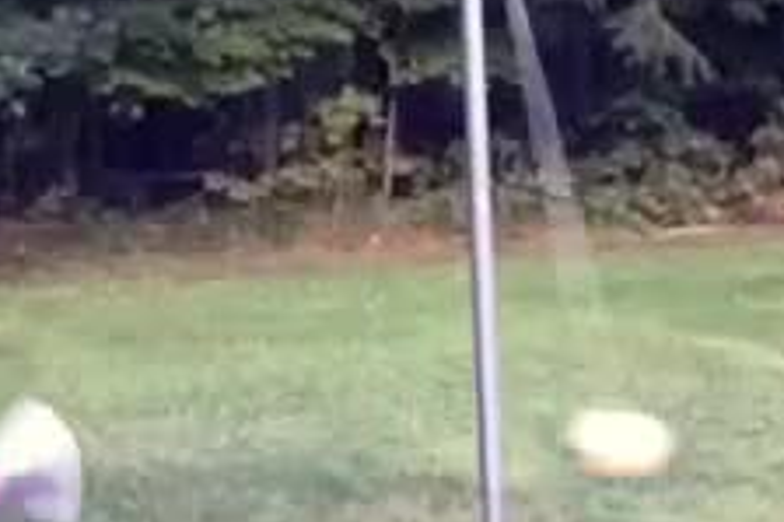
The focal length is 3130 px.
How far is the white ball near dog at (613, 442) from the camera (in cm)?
788.9
